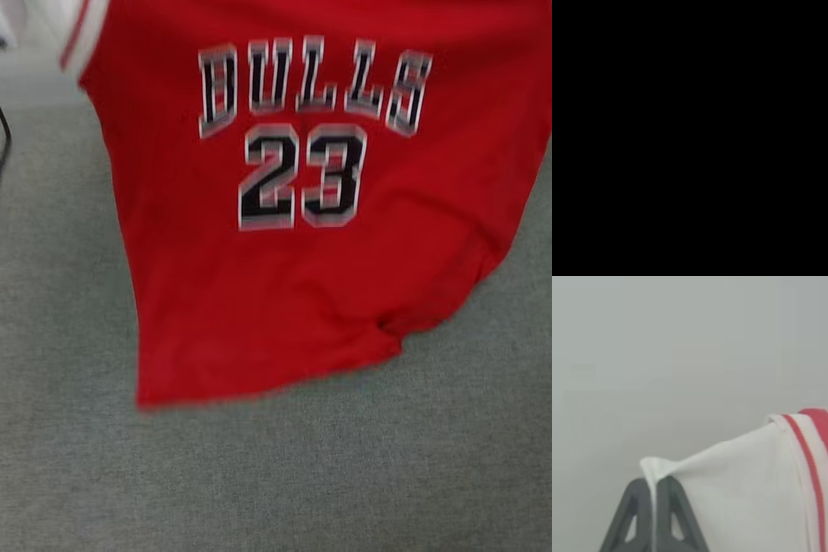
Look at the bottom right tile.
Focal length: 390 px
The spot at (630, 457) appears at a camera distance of 42.2 cm.
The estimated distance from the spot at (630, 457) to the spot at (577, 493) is 7.4 cm.
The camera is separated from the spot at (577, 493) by 42.7 cm.
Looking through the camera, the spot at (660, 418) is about 41.3 cm away.
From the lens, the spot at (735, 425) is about 43.3 cm away.
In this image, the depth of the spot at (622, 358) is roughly 38.2 cm.
